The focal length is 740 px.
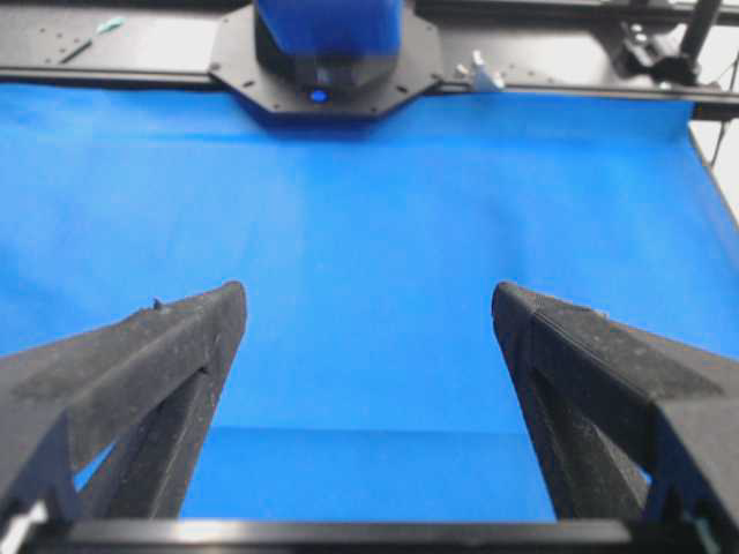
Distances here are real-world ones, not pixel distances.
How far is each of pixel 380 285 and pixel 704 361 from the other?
0.388 m

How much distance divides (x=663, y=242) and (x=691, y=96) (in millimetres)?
182

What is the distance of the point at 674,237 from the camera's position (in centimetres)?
53.8

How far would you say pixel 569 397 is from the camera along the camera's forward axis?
0.119 metres

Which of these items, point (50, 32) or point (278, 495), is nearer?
point (278, 495)

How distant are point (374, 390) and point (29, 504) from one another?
35.6cm

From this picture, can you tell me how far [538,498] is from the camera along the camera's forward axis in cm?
39.6

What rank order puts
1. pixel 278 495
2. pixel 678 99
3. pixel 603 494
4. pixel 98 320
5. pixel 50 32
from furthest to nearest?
1. pixel 50 32
2. pixel 678 99
3. pixel 98 320
4. pixel 278 495
5. pixel 603 494

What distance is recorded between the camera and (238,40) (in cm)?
64.3

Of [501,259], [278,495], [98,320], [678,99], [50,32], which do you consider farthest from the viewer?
[50,32]

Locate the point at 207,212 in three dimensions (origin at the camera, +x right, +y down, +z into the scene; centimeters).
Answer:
(-10.8, -4.3, 53.1)

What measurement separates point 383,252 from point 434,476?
0.558ft

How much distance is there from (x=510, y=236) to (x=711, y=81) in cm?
30.7

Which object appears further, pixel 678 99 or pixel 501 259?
pixel 678 99

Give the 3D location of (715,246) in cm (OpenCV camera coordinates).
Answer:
(26.1, -1.9, 53.3)

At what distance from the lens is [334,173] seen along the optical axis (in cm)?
56.6

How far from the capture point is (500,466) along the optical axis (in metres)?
0.408

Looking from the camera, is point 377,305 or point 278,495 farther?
point 377,305

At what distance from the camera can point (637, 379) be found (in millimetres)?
100

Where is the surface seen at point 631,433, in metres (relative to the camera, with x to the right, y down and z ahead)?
(0.036, 0.021, 0.096)

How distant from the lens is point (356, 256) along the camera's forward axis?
0.509 m

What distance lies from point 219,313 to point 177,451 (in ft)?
0.095

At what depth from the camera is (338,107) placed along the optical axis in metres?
0.587
